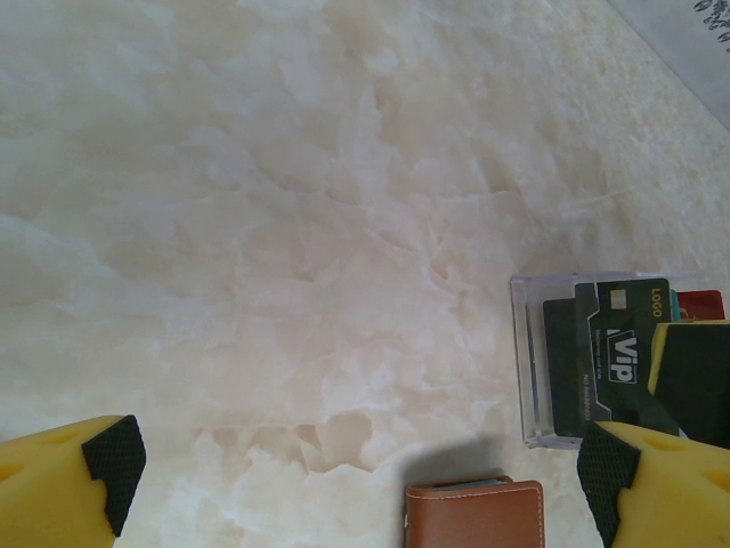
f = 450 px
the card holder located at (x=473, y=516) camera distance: 8.4 inches
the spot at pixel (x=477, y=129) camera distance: 11.5 inches
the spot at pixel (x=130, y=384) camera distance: 6.4 inches
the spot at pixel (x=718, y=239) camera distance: 19.9 inches
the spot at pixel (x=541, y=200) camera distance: 12.7 inches
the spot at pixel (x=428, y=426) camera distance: 9.3 inches
